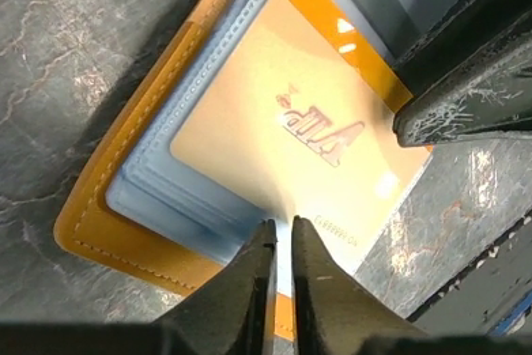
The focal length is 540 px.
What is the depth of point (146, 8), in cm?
12.1
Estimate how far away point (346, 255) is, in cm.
17.5
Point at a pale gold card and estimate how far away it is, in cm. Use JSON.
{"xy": [287, 128], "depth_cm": 13.9}
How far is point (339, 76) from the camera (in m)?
0.143
